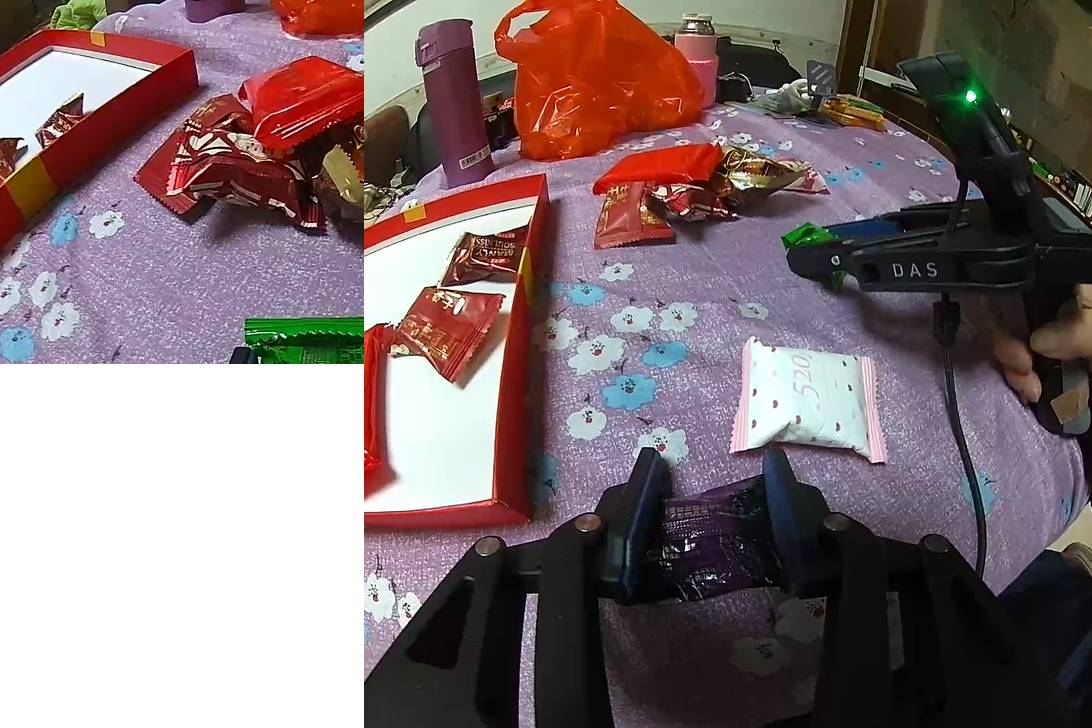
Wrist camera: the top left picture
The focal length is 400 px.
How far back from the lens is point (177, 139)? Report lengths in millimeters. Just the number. 204
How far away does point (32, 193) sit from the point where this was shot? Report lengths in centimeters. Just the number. 21.6
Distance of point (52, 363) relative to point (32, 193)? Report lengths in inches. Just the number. 4.0
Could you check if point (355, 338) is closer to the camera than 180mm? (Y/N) Y
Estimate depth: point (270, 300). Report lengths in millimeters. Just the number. 137
